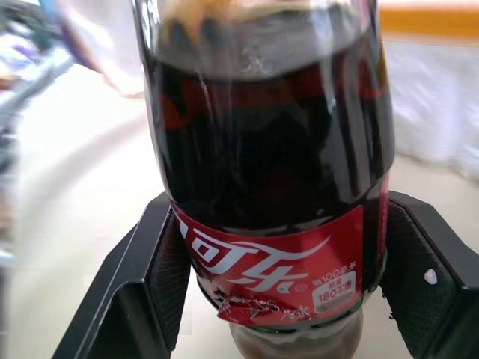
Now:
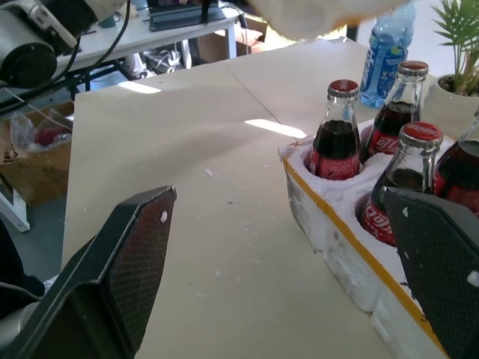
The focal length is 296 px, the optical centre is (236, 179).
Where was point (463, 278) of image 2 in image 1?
on the gripper
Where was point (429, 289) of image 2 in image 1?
on the gripper
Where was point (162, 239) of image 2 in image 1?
on the gripper
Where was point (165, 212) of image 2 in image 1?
on the gripper
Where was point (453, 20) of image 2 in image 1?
out of view
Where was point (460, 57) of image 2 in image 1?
out of view
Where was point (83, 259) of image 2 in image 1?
on the gripper
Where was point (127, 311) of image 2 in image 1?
on the gripper
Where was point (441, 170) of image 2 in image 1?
out of view
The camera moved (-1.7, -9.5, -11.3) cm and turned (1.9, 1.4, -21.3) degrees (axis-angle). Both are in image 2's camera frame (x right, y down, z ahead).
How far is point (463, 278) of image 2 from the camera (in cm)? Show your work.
Same point in image 1: it moves with the camera, so can't triangulate
Depth by eye ≈ 6.4 cm
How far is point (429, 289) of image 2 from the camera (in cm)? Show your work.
Same point in image 1: it moves with the camera, so can't triangulate
Depth by eye ≈ 7.5 cm
